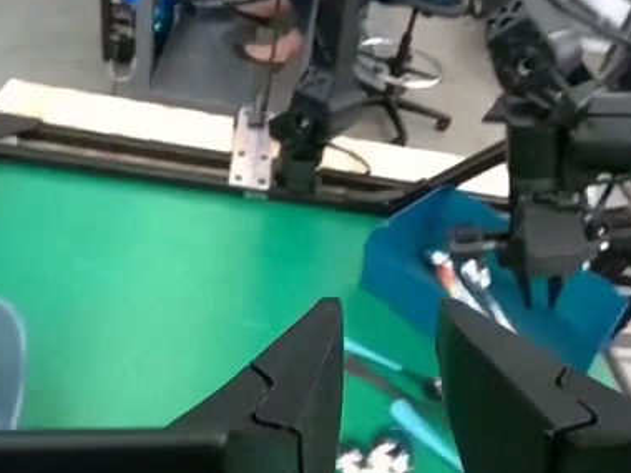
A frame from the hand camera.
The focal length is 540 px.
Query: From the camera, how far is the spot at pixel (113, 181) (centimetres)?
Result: 64.1 cm
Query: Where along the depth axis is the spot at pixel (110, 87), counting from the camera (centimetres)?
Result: 231.1 cm
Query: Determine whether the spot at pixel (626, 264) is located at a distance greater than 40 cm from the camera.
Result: yes
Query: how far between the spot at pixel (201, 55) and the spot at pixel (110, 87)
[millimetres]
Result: 408 mm
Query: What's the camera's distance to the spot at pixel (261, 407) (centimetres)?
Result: 6.4 cm
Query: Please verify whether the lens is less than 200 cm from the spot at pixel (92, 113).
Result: yes
